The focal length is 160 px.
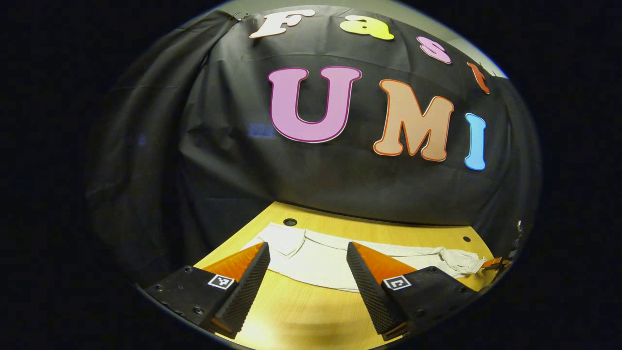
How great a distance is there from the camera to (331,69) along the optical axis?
1.276 ft

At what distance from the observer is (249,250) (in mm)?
118

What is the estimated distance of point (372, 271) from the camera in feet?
0.28

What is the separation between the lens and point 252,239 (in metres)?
0.47

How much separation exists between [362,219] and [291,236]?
0.32 meters

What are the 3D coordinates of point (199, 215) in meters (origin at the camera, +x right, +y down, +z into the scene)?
(-0.625, 0.236, 0.686)

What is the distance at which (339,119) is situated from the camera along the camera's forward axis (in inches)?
18.15

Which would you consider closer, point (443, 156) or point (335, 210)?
point (443, 156)

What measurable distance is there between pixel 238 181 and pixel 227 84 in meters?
0.49

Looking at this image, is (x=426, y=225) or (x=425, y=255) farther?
(x=426, y=225)

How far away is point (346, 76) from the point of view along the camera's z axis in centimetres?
38.9

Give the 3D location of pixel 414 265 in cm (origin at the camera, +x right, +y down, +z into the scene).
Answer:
(33.6, 31.9, 34.4)

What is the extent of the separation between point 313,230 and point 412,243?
397 millimetres

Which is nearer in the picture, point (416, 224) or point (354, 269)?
point (354, 269)

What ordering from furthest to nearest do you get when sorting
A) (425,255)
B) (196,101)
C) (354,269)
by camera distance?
(196,101), (425,255), (354,269)

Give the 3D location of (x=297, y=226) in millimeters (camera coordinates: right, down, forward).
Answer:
(-54, 211, 578)

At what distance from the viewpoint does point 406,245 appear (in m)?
0.45

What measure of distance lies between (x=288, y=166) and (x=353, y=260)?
0.50 meters

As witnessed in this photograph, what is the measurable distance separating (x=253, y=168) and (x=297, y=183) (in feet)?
0.67

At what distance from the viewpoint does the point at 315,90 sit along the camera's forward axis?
435 mm

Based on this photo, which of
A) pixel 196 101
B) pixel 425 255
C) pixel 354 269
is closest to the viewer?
pixel 354 269

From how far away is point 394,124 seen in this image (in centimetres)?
42.3

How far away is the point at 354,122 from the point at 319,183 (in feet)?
0.93
